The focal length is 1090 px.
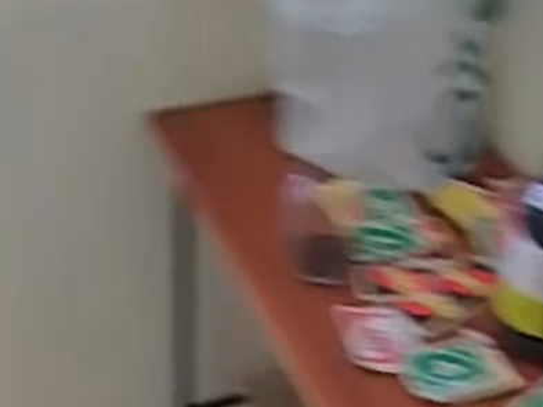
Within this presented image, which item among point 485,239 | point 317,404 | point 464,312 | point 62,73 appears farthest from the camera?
point 62,73

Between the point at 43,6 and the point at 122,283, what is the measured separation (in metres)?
0.46

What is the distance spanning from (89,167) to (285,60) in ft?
2.03

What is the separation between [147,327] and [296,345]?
84.2 centimetres

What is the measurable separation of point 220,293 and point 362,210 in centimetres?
34.4

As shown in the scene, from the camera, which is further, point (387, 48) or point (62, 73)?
point (62, 73)

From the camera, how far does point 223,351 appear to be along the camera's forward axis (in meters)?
1.56

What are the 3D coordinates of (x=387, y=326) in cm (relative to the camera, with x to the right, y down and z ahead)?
(11.5, 12.2, 107.8)

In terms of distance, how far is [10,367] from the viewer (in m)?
1.77

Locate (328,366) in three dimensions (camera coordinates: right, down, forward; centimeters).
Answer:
(5.2, 15.0, 101.0)

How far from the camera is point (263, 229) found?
45.78 inches

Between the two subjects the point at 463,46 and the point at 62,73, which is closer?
the point at 463,46

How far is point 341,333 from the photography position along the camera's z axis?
106.1 centimetres

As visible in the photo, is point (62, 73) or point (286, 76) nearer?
point (286, 76)

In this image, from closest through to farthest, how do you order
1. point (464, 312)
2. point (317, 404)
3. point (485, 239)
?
1. point (317, 404)
2. point (464, 312)
3. point (485, 239)

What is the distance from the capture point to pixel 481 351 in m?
1.06

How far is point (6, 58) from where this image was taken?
5.500 feet

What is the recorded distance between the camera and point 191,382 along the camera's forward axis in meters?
1.57

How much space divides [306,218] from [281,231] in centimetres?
2.9

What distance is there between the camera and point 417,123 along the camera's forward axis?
125.1 cm

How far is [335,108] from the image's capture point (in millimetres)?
1280

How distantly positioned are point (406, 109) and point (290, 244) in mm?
225

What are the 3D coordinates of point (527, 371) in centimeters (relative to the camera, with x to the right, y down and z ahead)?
(24.8, 16.4, 104.6)
